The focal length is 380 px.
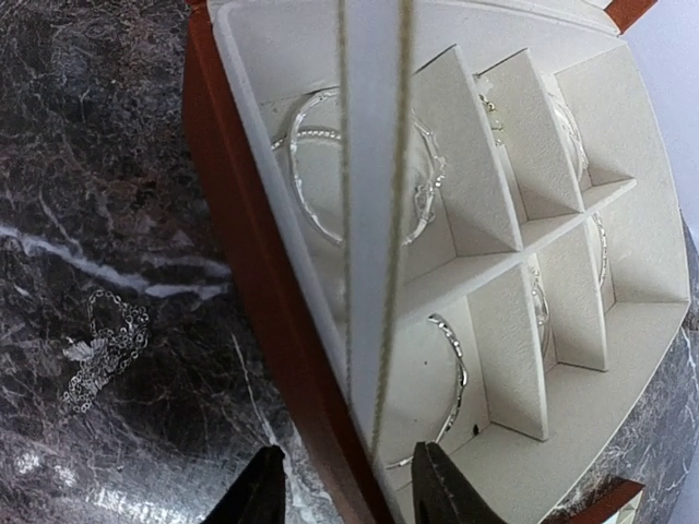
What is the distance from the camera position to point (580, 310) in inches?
6.24

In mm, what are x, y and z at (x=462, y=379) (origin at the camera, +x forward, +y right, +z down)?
(151, 53, 50)

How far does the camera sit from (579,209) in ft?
0.47

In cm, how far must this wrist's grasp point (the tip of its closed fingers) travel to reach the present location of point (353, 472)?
2.3

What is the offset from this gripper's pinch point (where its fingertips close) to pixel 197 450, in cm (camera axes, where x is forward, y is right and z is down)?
(1.9, -5.2, 1.0)

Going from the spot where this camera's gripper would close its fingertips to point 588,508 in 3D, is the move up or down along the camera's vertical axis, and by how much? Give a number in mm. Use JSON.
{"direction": "down", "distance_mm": 147}

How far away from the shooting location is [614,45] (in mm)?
147

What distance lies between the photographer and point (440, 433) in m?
0.14

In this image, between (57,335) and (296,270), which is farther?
(57,335)

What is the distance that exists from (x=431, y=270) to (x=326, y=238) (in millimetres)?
44

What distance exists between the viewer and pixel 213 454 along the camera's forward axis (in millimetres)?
114

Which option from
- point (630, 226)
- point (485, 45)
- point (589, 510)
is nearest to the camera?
point (485, 45)

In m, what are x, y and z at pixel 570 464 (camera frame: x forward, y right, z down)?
(0.109, 0.087, 0.076)

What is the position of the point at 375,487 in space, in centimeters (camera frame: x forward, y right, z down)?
(7.3, 0.8, 5.0)

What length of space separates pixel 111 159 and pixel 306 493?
0.14 meters

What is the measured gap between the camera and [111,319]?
10.3 centimetres

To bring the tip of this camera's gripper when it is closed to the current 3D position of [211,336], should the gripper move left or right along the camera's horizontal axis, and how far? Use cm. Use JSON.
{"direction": "left", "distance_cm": 4.5}

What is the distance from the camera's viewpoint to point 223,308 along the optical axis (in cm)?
11.8

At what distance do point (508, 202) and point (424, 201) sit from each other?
3.5 centimetres

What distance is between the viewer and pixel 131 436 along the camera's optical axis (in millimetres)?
103

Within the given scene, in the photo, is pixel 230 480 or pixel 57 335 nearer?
pixel 57 335

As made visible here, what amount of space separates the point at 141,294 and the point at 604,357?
0.663ft

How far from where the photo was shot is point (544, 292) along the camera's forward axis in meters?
0.17

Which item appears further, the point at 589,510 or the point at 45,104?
the point at 589,510

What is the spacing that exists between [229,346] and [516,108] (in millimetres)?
160

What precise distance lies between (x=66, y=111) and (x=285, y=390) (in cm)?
12.1

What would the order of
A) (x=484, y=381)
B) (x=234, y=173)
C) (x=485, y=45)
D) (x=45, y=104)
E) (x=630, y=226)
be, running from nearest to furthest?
(x=234, y=173) → (x=45, y=104) → (x=485, y=45) → (x=484, y=381) → (x=630, y=226)
